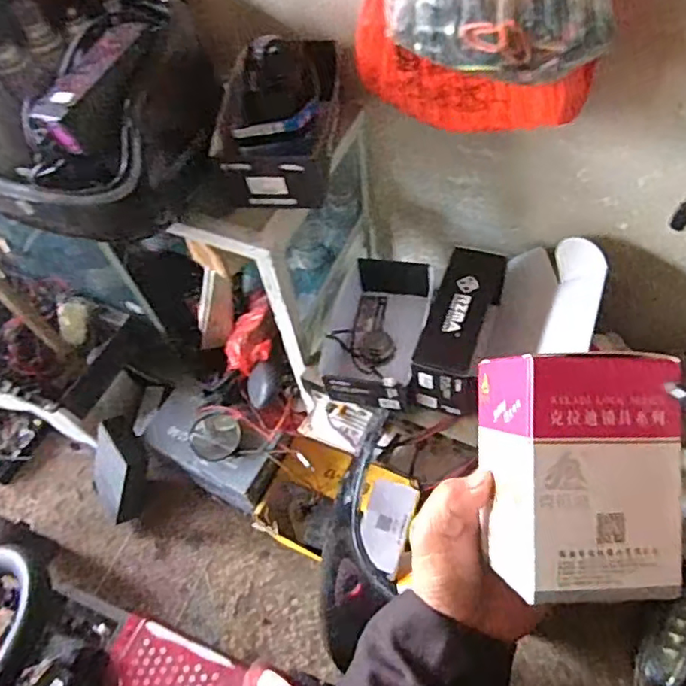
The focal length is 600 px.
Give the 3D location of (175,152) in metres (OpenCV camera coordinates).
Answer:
(-0.221, -0.253, 0.827)

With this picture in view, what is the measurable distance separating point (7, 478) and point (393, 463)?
1044mm

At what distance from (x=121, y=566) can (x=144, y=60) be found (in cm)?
112.5

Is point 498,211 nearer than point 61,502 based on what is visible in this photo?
Yes

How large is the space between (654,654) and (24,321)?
1.506 meters

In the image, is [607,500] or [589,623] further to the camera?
[589,623]

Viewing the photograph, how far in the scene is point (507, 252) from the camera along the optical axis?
1159mm

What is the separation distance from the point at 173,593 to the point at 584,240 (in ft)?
3.850

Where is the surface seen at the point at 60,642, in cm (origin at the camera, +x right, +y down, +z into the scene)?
(-55.2, 59.2, 119.7)

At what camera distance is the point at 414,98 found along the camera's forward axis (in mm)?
832

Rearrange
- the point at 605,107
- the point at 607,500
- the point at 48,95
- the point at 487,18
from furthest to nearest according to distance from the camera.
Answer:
the point at 605,107, the point at 48,95, the point at 487,18, the point at 607,500

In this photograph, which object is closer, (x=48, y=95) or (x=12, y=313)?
(x=48, y=95)

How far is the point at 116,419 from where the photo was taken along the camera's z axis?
1.398m

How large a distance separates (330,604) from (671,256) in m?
0.871

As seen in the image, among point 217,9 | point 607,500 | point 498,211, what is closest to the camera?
point 607,500

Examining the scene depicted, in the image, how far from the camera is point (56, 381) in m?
1.354

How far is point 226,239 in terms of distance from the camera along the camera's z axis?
88.5 centimetres

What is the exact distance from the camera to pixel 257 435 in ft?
4.370

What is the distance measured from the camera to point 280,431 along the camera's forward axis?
4.410 ft

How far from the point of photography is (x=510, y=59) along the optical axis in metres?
0.635

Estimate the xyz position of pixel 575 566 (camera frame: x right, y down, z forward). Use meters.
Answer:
(0.114, 0.110, 0.284)

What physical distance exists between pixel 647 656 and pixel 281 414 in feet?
3.028

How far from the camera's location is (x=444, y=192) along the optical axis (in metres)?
1.119
